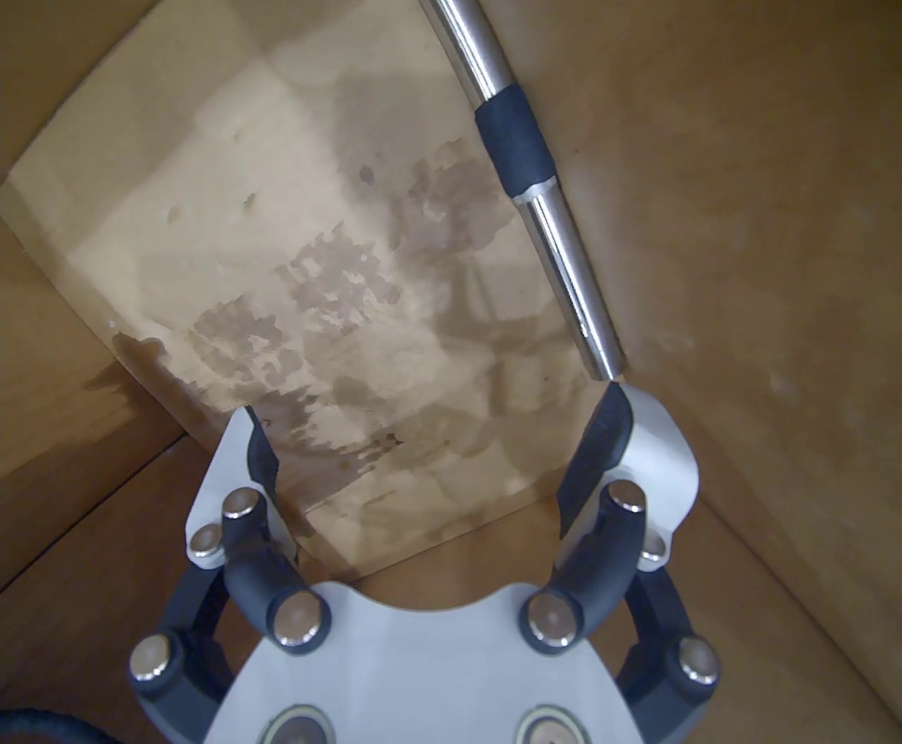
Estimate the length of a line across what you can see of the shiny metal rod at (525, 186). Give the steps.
Physical size ≈ 2.1 cm
Edge pixels: (507, 195), (557, 173)
Size in pixels = √((557 - 507)² + (195 - 173)²) = 55 px
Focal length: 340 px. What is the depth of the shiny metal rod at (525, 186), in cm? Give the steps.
Distance from the camera = focal length × physical size / size in pixels = 340 × 2.1 / 55 = 13.0 cm
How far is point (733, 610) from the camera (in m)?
0.109
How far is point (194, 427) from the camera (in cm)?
18.1
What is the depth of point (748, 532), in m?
0.121
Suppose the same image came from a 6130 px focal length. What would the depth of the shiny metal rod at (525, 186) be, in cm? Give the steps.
Distance from the camera = focal length × physical size / size in pixels = 6130 × 2.1 / 55 = 234.1 cm
